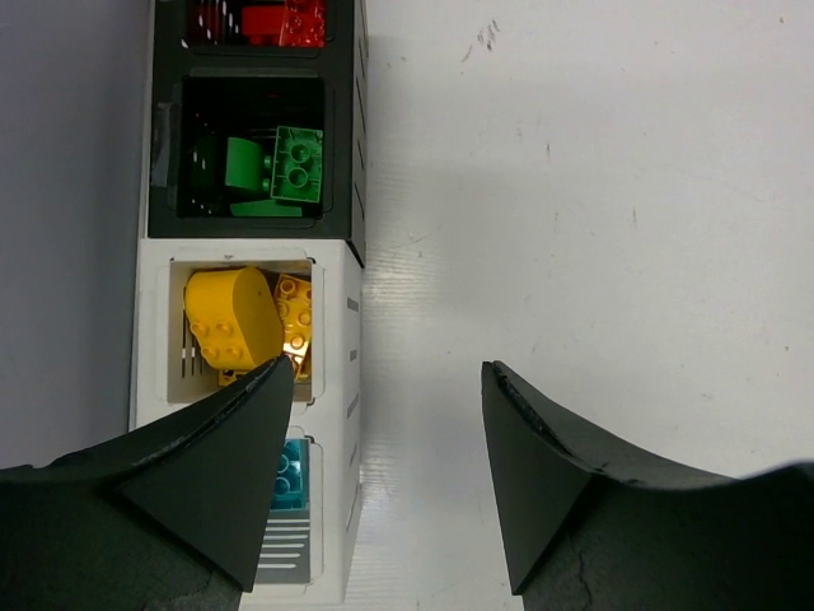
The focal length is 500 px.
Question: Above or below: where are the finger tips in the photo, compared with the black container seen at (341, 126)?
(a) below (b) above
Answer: a

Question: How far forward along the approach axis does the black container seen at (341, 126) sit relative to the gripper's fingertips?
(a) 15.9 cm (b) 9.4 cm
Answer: a

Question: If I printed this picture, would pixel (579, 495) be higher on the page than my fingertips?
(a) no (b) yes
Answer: a

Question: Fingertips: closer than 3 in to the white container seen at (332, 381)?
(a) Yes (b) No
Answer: b

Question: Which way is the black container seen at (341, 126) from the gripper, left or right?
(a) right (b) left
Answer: b

